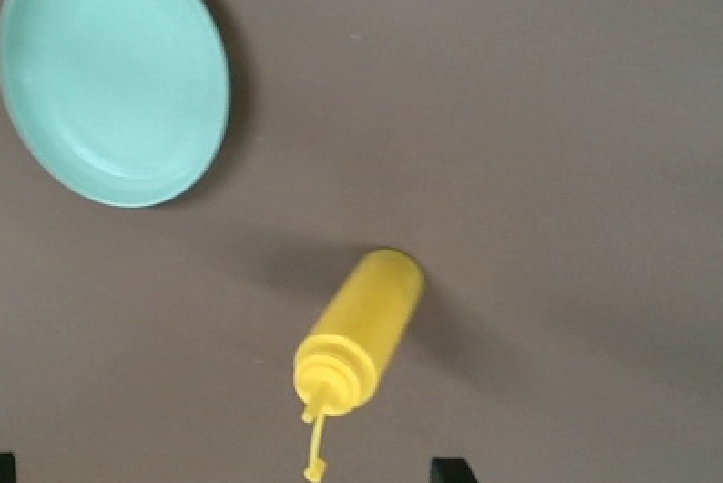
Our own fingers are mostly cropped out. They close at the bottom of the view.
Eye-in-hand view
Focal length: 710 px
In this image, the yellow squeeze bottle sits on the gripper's right.
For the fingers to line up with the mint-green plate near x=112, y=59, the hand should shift 11.0 centimeters left.
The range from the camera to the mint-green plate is 53.4 centimeters.
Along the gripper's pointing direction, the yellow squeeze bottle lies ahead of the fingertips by 21.3 centimeters.
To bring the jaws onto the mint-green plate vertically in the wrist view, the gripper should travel 13.5 centimeters up.
